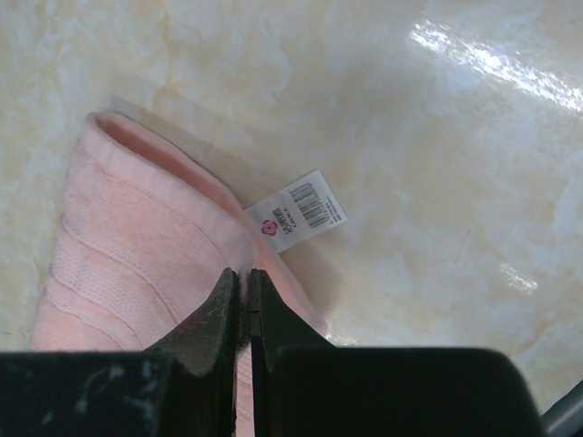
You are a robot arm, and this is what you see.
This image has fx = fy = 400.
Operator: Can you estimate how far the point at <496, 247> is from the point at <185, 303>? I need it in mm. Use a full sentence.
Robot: The Euclidean distance from the point at <185, 303> to the point at <496, 247> measures 156 millimetres.
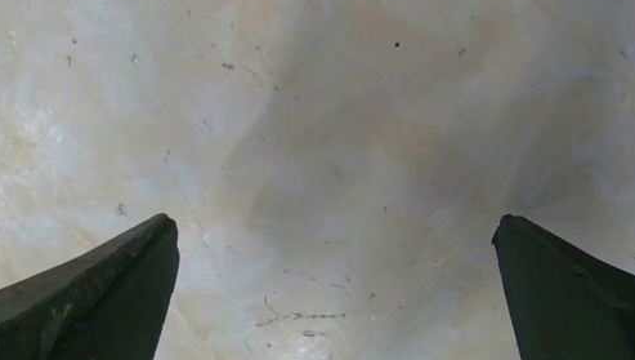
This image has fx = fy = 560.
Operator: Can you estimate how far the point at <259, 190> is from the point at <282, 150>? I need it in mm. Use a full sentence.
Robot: The Euclidean distance from the point at <282, 150> to the point at <259, 190> measures 16 millimetres.
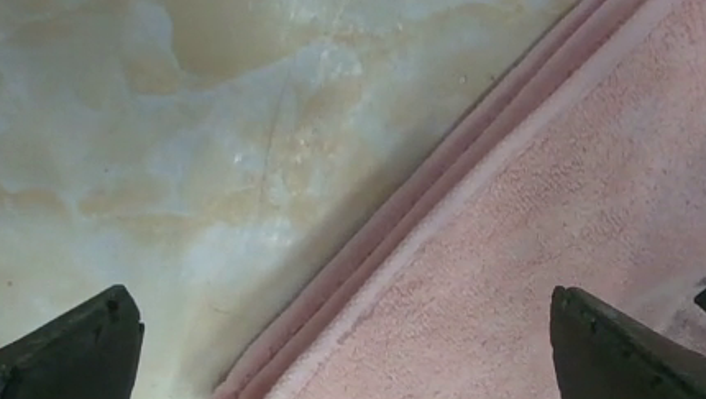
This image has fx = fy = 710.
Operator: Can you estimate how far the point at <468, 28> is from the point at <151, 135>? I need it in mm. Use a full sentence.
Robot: The Euclidean distance from the point at <151, 135> to the point at <468, 28> measures 88 millimetres.
